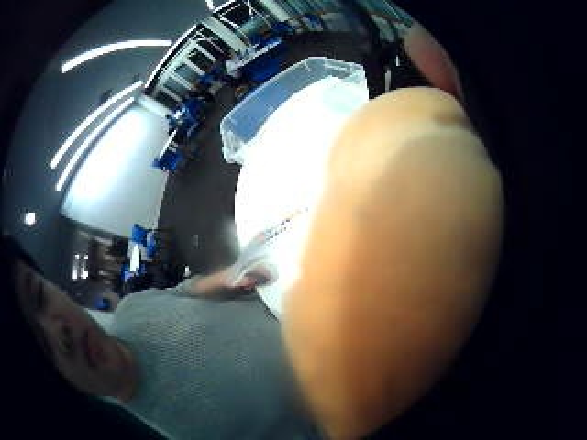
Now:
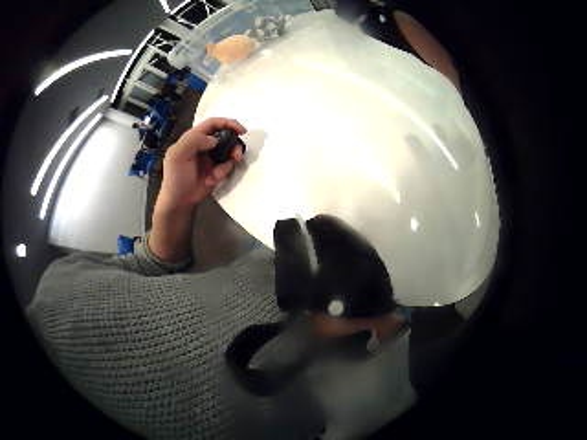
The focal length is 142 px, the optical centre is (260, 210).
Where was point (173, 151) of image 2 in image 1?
[236, 265]
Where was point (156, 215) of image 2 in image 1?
[218, 284]
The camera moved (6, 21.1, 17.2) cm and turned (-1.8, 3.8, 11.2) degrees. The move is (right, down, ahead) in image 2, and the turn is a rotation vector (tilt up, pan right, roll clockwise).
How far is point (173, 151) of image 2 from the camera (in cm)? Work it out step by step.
Same point in image 1: (236, 265)
Lens distortion: too large to triangulate
Estimated depth ≈ 15.8 cm
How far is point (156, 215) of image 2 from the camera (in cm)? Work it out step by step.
Same point in image 1: (218, 284)
Lens distortion: too large to triangulate
Estimated depth ≈ 19.1 cm
